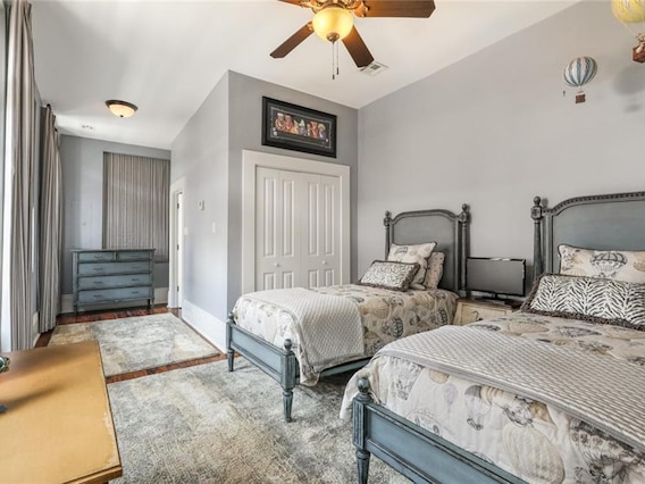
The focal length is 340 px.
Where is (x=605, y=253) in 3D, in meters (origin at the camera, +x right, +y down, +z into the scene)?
(1.85, 0.08, 2.28)

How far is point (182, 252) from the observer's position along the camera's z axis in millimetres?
5352

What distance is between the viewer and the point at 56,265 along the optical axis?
456 centimetres

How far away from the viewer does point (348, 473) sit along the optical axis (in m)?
1.73

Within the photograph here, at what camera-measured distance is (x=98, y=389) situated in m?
1.19

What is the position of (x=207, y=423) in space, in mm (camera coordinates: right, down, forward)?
(-746, 1171, 2181)

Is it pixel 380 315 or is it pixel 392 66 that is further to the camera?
pixel 392 66

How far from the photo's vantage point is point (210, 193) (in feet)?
13.5

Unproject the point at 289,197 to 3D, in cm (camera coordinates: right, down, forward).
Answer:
(-40, -54, 406)

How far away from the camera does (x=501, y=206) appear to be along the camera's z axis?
3206 millimetres

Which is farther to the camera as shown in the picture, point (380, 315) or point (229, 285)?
point (229, 285)

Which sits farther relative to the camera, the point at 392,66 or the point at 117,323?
the point at 117,323

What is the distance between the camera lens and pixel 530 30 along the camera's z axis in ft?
9.84

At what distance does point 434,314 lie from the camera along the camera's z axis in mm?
2992

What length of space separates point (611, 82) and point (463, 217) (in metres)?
1.46

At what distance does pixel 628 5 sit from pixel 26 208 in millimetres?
4014

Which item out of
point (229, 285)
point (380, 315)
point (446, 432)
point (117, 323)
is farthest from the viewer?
point (117, 323)

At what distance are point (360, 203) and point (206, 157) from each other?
2111mm

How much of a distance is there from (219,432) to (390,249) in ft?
8.50

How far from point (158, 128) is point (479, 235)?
4.87 m

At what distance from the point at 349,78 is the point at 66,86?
3.26 metres

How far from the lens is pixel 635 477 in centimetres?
88

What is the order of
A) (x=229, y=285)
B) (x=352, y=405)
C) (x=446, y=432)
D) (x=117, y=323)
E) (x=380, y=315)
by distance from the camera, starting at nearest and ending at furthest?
(x=446, y=432)
(x=352, y=405)
(x=380, y=315)
(x=229, y=285)
(x=117, y=323)
